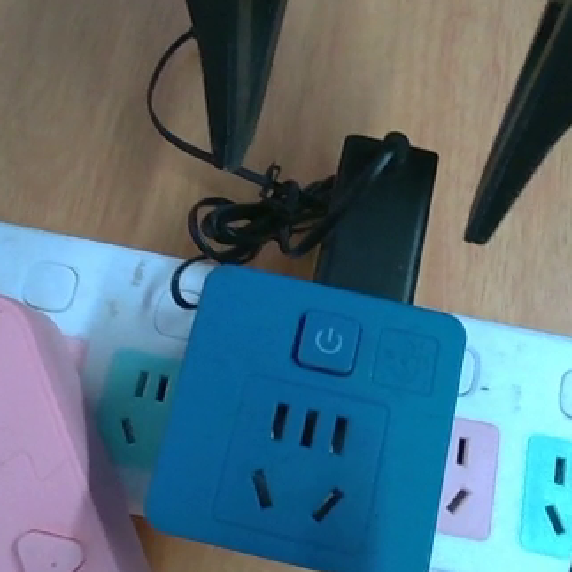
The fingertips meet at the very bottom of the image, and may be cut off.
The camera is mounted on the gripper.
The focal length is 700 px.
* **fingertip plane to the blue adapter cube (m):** 0.04
